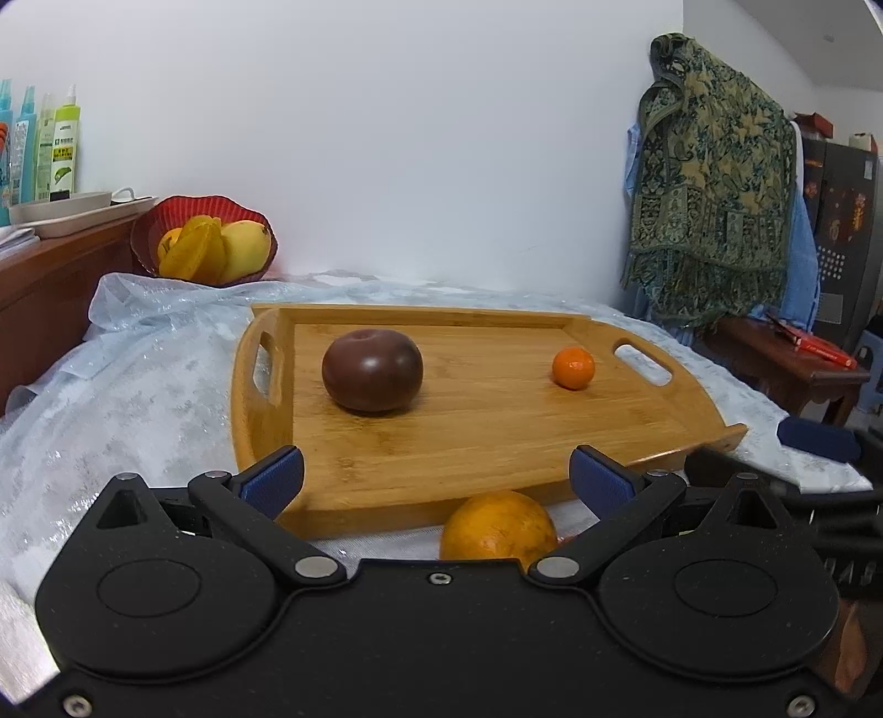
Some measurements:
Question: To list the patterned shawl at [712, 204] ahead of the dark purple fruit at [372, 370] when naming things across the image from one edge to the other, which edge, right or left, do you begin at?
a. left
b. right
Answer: b.

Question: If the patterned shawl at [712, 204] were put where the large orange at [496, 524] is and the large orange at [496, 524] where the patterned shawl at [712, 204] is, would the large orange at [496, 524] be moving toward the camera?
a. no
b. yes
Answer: a.

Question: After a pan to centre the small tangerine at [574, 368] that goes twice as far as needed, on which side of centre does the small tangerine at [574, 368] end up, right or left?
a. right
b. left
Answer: b.

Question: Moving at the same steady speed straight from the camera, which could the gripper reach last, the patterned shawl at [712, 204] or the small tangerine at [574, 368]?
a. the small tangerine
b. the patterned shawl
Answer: b.

